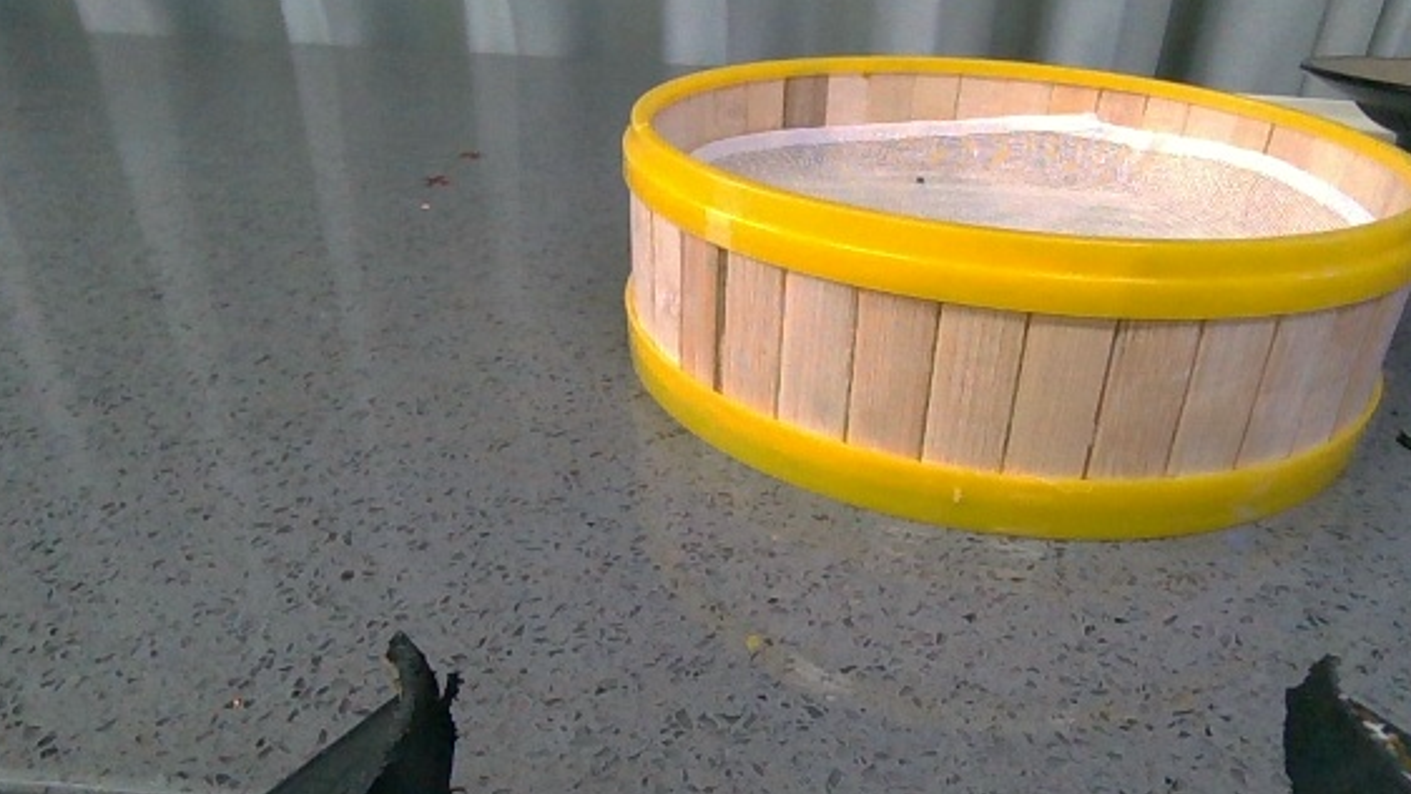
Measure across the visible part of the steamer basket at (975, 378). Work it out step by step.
Actual size ≈ 18.4 cm
Edge pixels: (633, 258), (1390, 337)
Size in the image = √((1390 − 633)² + (337 − 258)²) = 761 px
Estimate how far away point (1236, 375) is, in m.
0.209
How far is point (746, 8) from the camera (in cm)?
72.3
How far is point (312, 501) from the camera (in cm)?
22.6
